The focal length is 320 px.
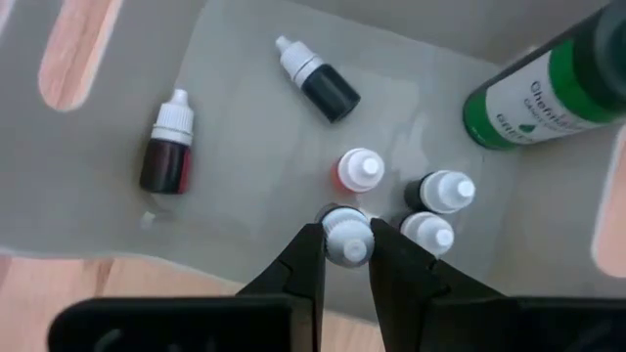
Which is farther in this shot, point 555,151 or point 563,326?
point 555,151

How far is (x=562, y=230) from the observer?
0.419 ft

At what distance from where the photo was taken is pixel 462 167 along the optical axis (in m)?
0.161

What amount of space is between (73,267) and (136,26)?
116 millimetres

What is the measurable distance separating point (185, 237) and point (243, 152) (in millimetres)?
50

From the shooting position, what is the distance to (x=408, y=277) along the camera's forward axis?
2.62 inches

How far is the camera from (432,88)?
0.540ft

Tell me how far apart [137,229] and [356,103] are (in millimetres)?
117

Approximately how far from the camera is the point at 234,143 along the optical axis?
0.158m

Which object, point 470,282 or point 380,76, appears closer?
point 470,282

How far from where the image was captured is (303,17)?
0.165 meters

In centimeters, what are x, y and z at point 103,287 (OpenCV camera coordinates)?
(-10.2, 5.3, 15.0)

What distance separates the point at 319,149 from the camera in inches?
6.28

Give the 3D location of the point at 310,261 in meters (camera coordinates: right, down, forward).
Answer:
(-0.001, 0.019, 0.072)

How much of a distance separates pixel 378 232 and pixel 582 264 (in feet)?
0.283

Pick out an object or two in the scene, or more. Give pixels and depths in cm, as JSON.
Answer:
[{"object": "larger green-topped bottle", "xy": [543, 82], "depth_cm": 10.5}, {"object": "tiny white-capped food coloring bottle", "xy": [344, 235], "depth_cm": 9.1}]

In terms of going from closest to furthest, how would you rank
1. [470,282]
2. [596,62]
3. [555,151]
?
1. [470,282]
2. [596,62]
3. [555,151]

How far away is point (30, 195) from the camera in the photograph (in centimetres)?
9.5
